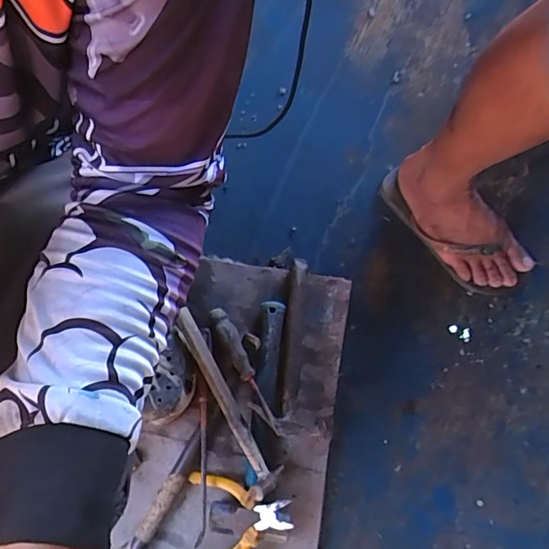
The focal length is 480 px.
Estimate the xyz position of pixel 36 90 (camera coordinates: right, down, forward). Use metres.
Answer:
(-0.148, -0.114, 0.295)

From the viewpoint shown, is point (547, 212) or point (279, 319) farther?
point (547, 212)

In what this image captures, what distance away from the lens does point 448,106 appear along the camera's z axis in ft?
2.748

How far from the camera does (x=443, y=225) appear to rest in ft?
2.438

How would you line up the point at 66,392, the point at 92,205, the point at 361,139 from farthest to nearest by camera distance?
the point at 361,139, the point at 92,205, the point at 66,392

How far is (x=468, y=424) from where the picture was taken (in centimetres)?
73.0

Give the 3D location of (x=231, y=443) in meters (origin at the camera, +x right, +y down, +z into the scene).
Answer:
(-0.062, 0.240, 0.672)

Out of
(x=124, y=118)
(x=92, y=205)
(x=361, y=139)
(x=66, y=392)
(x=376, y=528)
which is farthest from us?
(x=361, y=139)

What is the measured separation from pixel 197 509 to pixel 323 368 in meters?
0.264

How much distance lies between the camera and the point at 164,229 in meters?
0.306

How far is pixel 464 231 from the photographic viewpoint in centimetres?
73.5

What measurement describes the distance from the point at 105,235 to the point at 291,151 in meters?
0.657

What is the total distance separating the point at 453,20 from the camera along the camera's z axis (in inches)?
34.63

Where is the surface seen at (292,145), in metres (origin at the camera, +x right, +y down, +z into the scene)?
(0.031, -0.237, 0.902)

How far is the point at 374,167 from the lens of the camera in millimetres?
810

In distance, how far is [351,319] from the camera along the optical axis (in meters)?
0.753

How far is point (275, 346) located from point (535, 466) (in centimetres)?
42.7

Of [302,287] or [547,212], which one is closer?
[302,287]

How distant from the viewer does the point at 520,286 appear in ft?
2.592

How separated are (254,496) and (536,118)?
20.42 inches

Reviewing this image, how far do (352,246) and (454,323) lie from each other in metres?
0.195

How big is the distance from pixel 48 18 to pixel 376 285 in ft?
1.997
